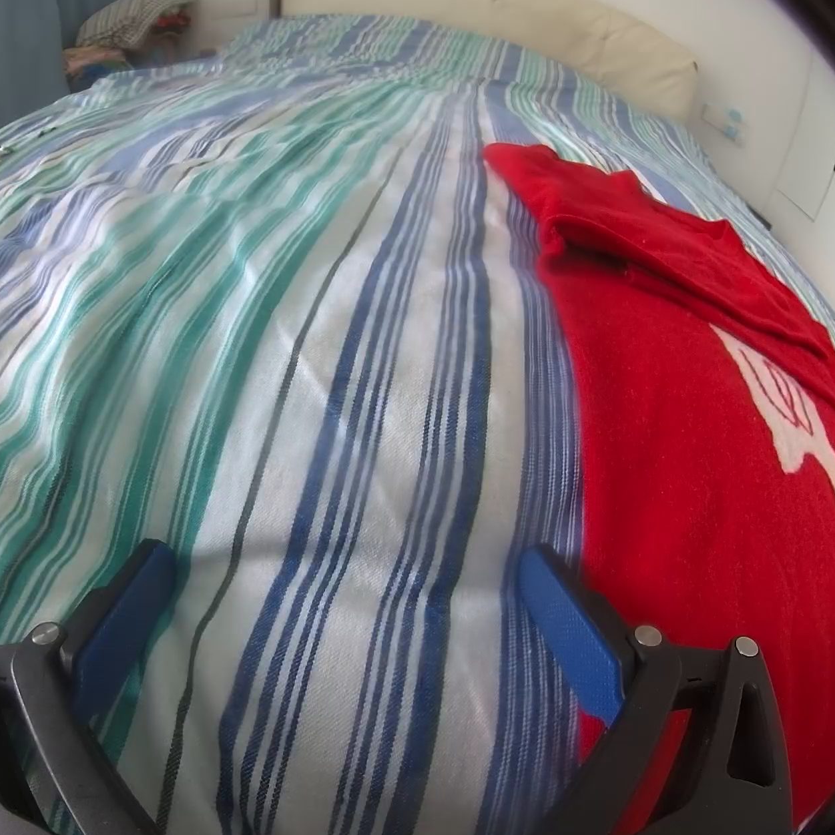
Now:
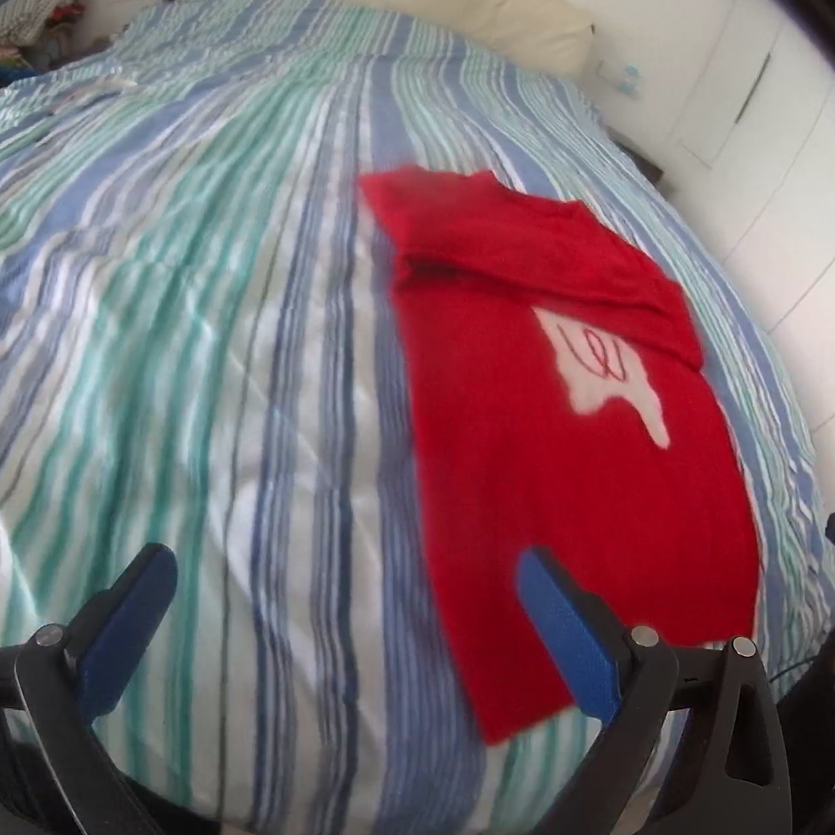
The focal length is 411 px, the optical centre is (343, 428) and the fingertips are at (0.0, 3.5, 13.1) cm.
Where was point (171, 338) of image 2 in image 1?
[192, 281]
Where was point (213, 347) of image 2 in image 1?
[253, 300]
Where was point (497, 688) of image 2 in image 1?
out of view
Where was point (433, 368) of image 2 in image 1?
[610, 366]
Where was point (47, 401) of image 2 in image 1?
[8, 352]
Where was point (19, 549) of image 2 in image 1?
out of view
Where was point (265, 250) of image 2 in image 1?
[360, 195]
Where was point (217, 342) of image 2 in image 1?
[261, 295]
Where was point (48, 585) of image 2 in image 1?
out of view
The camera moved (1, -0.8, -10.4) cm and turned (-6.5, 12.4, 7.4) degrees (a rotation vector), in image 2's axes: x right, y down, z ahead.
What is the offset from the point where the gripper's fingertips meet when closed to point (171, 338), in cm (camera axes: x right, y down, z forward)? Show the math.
Same point in image 1: (192, 281)
Lens distortion: large, but it has little effect on this depth
Corrected for the turn = (192, 281) rotated by (6.5, -12.4, -7.4) degrees = (44, 235)
Shift in x = 44 − 171 = -127 px
Pixels from centre = 44 − 343 = -299 px
Depth = (focal length × move right − pixels from centre × move ahead) / shift = (411 × 1 − (-299) × (-10.4)) / (-127) = (411 − 3109.6) / (-127) = -2698.6 / (-127) = 21.2 cm
Right of the camera ≈ -9.7 cm
Down from the camera ≈ -5.1 cm
From the fingertips = (right, down, depth) − fingertips = (-9.7, -5.1, 21.2) − (0.0, 3.5, 13.1) = (-9.7, -8.6, 8.1) cm
Is that point where the fingertips would close? no
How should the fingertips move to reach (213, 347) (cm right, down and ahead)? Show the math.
Same point in image 1: (253, 300)
Lens distortion: small
Corrected for the turn = (253, 300) rotated by (6.5, -12.4, -7.4) degrees = (125, 254)
Shift in y = 254 − 347 = -93 px
Pixels from centre = 254 − 428 = -174 px
Depth = (focal length × move down − pixels from centre × move ahead) / shift = (411 × (-0.8) − (-174) × (-10.4)) / (-93) = (-328.8 − 1809.6) / (-93) = -2138.4 / (-93) = 23.0 cm
Right of the camera ≈ -7.6 cm
Down from the camera ≈ -4.8 cm
From the fingertips = (right, down, depth) − fingertips = (-7.6, -4.8, 23.0) − (0.0, 3.5, 13.1) = (-7.6, -8.3, 9.9) cm
Is that point where the fingertips would close? no
